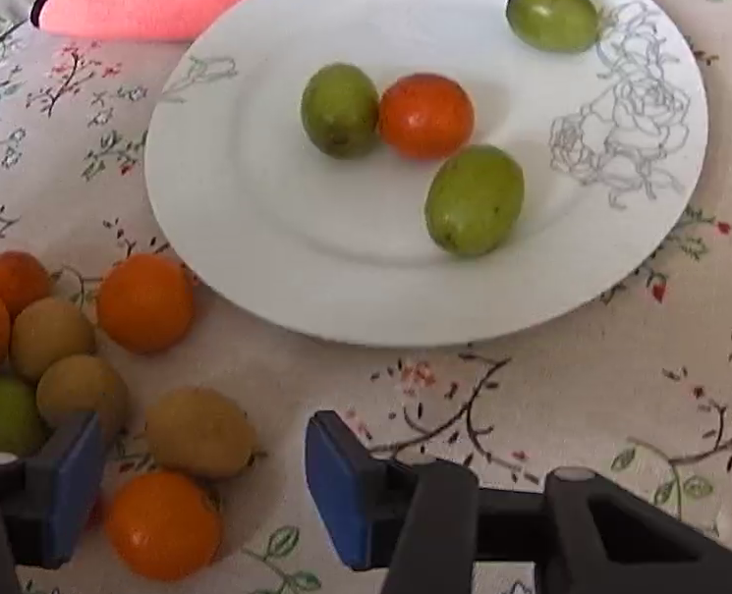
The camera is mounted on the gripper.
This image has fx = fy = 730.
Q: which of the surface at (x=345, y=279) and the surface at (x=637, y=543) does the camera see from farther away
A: The surface at (x=345, y=279).
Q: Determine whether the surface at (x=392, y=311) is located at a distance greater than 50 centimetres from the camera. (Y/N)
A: N.
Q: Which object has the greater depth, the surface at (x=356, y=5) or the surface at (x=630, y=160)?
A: The surface at (x=356, y=5).
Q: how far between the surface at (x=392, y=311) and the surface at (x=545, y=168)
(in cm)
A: 7.5 centimetres.
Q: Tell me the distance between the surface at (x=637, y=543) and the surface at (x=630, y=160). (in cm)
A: 16.8 centimetres.
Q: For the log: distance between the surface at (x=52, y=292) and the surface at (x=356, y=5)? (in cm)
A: 17.4 centimetres.
